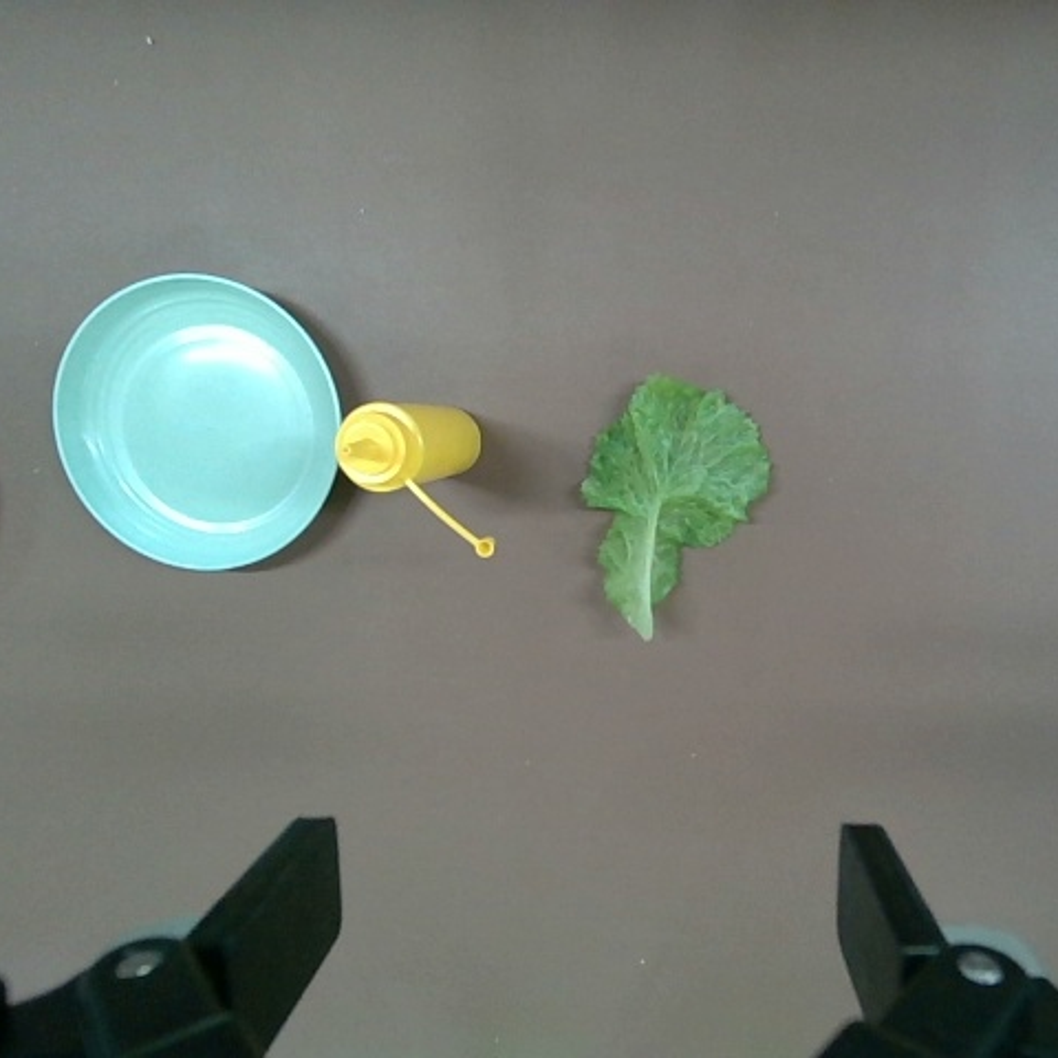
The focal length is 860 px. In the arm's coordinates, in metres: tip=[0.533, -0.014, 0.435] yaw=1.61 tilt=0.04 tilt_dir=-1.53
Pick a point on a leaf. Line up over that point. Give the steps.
Leaf: pixel (679, 472)
Where the gripper would land: (658, 549)
Offset right in the image ≈ 0.015 m
Offset up in the image ≈ 0.051 m
Image right, in the arm's axes = (cos(yaw), sin(yaw)) = (cos(1.61), sin(1.61)) = (-0.039, 0.999)
Image up, in the arm's axes = (-sin(yaw), cos(yaw)) = (-0.999, -0.039)
Move = offset right * image right + offset up * image up = 0.015 * (-0.039, 0.999) + 0.051 * (-0.999, -0.039) = (-0.052, 0.013) m
New position = tip + move = (0.533, -0.014) + (-0.052, 0.013) = (0.481, -0.001) m
Length of the move = sqrt((-0.052)^2 + 0.013^2) = 0.054 m
Already lined up (within 0.02 m)? 0.054 >= 0.02, so no
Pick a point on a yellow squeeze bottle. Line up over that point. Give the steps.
Yellow squeeze bottle: pixel (391, 446)
Where the gripper would land: (658, 549)
Offset right in the image ≈ -0.134 m
Offset up in the image ≈ 0.073 m
Image right, in the arm's axes = (cos(yaw), sin(yaw)) = (cos(1.61), sin(1.61)) = (-0.039, 0.999)
Image up, in the arm's axes = (-sin(yaw), cos(yaw)) = (-0.999, -0.039)
Move = offset right * image right + offset up * image up = -0.134 * (-0.039, 0.999) + 0.073 * (-0.999, -0.039) = (-0.068, -0.137) m
New position = tip + move = (0.533, -0.014) + (-0.068, -0.137) = (0.465, -0.151) m
Length of the move = sqrt((-0.068)^2 + (-0.137)^2) = 0.153 m
Already lined up (within 0.02 m)? 0.153 >= 0.02, so no
